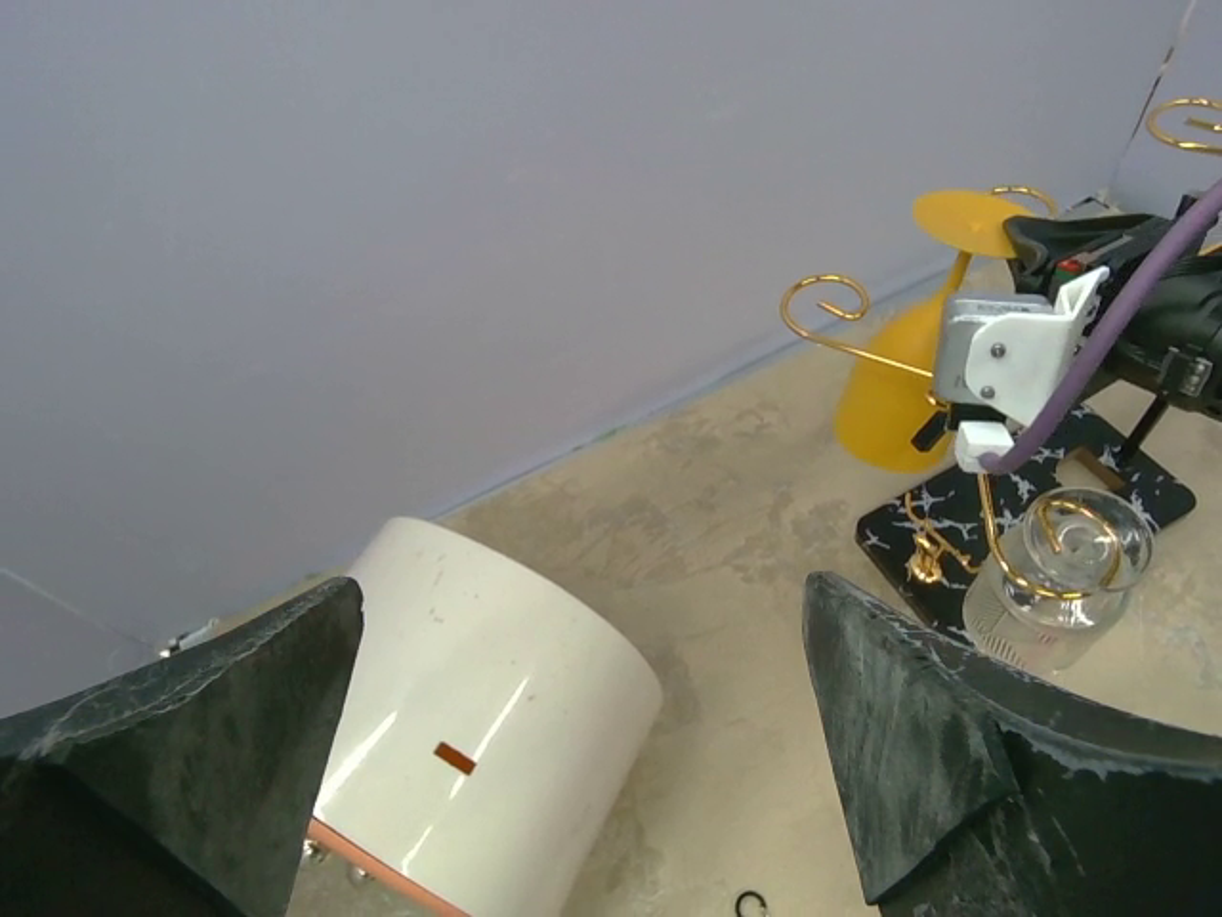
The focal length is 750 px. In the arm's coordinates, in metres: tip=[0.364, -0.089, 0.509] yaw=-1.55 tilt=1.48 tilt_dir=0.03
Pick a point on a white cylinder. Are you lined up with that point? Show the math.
White cylinder: at (503, 707)
Spot straight below the gripper: (705, 905)
Gap right in the picture ≈ -0.091 m
Gap up in the picture ≈ 0.068 m
Picture right, in the arm's axes = (cos(yaw), sin(yaw)) = (cos(-1.55), sin(-1.55)) = (0.021, -1.000)
Picture up, in the arm's axes = (-sin(yaw), cos(yaw)) = (1.000, 0.021)
Move = gap right × picture right + gap up × picture up = -0.091 × (0.021, -1.000) + 0.068 × (1.000, 0.021) = (0.066, 0.092) m
New position = tip + move = (0.364, -0.089) + (0.066, 0.092) = (0.430, 0.003) m
Length of the move = √(0.066² + 0.092²) = 0.113 m
Lined up (within 0.02 m)? 0.113 ≥ 0.02, so no
